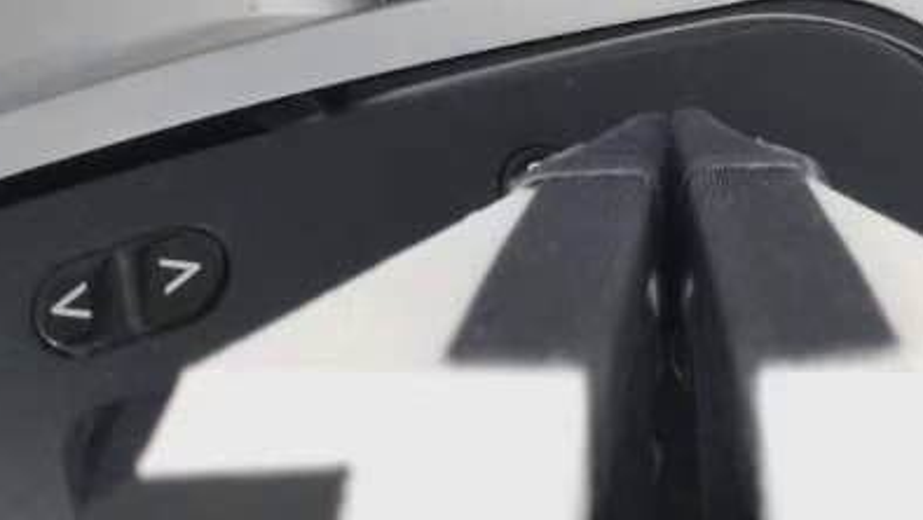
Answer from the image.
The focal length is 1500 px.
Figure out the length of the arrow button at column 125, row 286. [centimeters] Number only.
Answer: 2.2
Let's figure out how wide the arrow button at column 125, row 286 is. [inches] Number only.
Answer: 0.4
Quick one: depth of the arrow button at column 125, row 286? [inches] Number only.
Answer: 6.4
